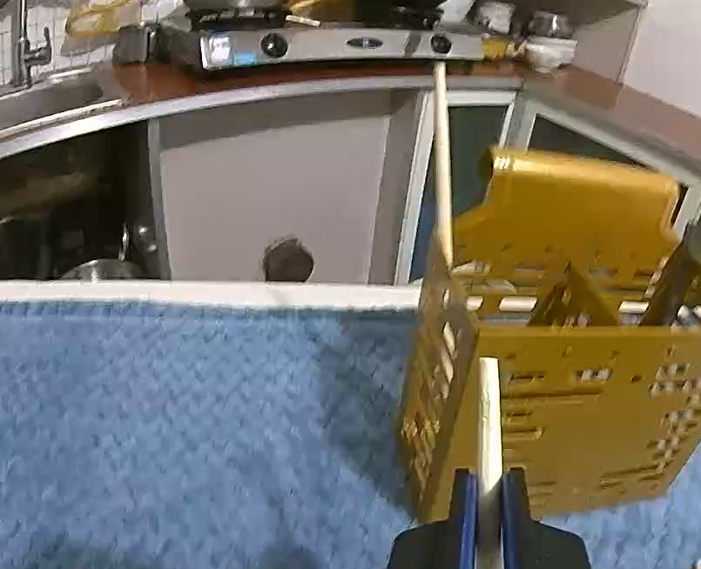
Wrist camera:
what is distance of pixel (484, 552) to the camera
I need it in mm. approx. 105 mm
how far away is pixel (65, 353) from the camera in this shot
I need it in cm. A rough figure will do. approx. 33 cm
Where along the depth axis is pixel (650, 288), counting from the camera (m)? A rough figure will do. approx. 0.26 m
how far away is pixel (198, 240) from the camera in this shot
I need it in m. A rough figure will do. approx. 1.06 m
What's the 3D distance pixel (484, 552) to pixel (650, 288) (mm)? approx. 218 mm
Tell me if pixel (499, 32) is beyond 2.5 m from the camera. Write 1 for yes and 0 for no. 0
